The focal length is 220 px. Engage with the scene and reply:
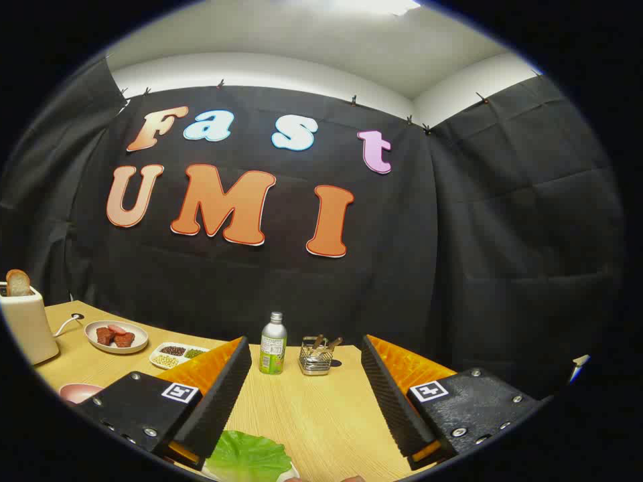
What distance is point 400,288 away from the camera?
2.783 ft

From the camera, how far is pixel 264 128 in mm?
841

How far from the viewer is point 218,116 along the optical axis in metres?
0.797

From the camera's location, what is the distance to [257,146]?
819 millimetres

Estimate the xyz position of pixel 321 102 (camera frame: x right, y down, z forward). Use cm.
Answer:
(1.2, -84.7, 94.5)

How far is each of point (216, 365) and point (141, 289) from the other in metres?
0.850

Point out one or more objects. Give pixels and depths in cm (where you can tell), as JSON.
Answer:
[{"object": "green label", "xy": [272, 343], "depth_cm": 42.5}, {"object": "shallow round beige plate", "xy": [116, 336]}, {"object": "pale wood-grain worktop", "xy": [315, 416]}, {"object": "cream-coloured toaster", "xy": [27, 325]}, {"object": "crinkled bright green leafy greens", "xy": [248, 457]}, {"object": "white divided dish", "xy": [177, 355], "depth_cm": 38.0}]

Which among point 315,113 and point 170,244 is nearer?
point 170,244

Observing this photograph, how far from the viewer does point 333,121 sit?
936mm

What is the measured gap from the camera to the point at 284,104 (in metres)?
0.891

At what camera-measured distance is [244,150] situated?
0.803 meters

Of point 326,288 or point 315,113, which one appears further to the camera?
point 315,113

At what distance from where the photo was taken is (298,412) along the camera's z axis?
275 millimetres

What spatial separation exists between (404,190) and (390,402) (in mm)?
1012

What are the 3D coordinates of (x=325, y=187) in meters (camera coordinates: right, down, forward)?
(0.019, -0.244, 0.856)

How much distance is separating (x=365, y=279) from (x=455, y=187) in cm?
67.2

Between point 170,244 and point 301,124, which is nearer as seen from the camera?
point 170,244

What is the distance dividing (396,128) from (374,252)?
2.711 ft
